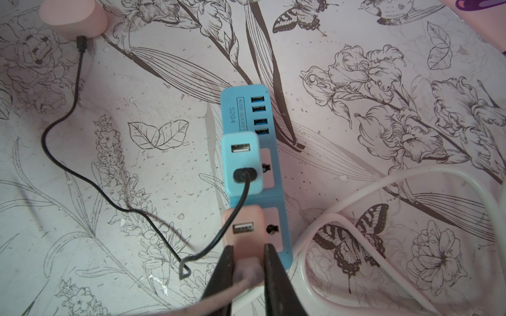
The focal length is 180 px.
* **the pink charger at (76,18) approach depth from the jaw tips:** 170 millimeters
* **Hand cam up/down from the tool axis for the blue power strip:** Up
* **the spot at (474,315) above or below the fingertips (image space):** Below
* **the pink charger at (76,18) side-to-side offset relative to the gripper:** 189 millimeters left
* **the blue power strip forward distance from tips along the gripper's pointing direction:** 108 millimeters
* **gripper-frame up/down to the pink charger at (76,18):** 126 millimeters up
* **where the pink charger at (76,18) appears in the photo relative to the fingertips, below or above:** Above
